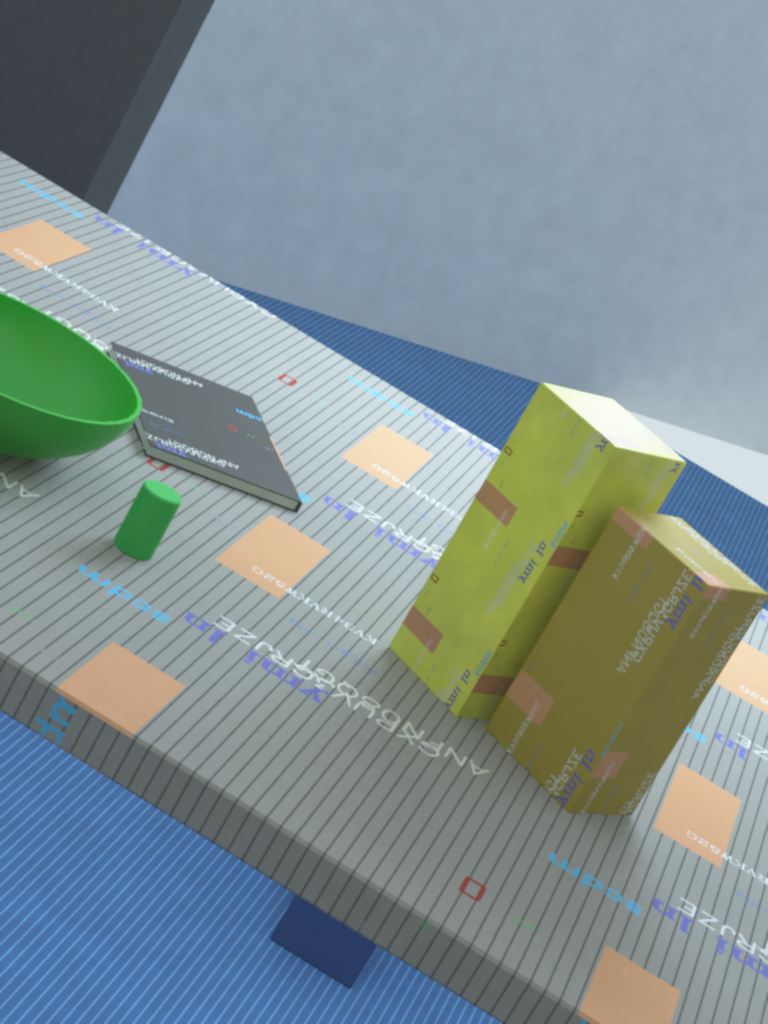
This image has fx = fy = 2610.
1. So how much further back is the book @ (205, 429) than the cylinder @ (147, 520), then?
0.26 m
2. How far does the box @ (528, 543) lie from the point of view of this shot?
1.62 m
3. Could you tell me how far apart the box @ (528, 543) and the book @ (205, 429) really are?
0.33 m
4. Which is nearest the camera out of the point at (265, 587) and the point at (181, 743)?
The point at (181, 743)
